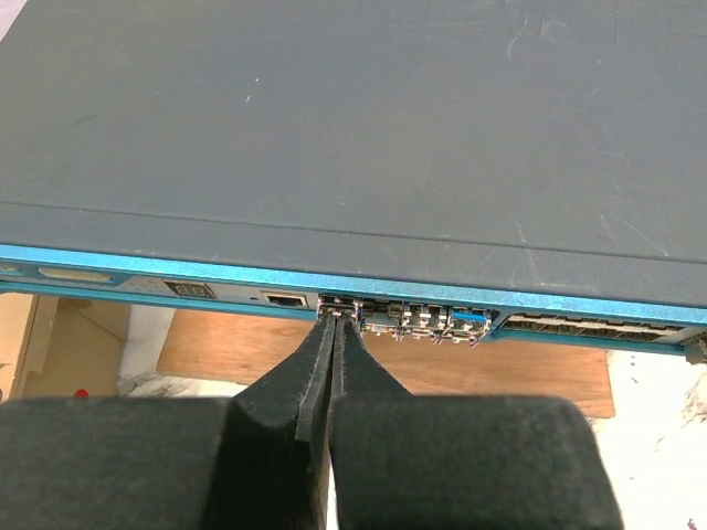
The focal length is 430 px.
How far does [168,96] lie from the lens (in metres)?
0.17

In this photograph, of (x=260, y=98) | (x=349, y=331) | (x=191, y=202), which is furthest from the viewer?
(x=260, y=98)

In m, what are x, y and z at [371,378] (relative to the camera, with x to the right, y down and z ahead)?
(0.003, 0.023, 0.091)

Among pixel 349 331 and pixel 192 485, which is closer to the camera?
pixel 192 485

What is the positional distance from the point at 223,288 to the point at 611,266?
0.13 m

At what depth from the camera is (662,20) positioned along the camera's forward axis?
0.616 ft

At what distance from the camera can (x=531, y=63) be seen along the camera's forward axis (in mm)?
177

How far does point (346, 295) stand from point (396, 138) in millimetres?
62

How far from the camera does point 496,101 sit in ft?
0.55

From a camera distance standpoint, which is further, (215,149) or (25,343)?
(25,343)

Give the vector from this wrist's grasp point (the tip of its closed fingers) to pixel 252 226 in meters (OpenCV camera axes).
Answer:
(-0.028, -0.033, -0.005)

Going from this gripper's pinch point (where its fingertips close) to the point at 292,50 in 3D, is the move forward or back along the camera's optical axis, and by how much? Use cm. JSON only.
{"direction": "forward", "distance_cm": 3.1}

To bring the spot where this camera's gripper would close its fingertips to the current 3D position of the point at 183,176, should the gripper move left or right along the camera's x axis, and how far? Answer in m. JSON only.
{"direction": "left", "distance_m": 0.055}

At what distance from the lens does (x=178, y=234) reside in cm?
14.3

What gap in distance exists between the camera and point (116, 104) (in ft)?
0.55

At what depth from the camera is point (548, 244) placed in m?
0.14

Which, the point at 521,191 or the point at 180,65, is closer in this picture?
the point at 521,191

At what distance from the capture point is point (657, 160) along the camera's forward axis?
0.510ft

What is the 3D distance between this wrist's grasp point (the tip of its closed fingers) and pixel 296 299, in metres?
0.02

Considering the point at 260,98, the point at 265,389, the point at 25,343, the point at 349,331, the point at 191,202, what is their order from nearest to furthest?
1. the point at 265,389
2. the point at 349,331
3. the point at 191,202
4. the point at 260,98
5. the point at 25,343

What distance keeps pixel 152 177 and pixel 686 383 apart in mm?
491

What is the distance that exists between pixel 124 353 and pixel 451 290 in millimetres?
426

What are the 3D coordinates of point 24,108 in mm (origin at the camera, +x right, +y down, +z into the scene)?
(-129, -63, 166)

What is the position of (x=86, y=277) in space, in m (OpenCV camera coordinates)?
(-0.094, 0.003, 0.149)

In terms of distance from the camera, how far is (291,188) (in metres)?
0.15

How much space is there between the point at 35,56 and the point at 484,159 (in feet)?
0.62

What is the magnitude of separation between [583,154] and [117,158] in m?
0.17
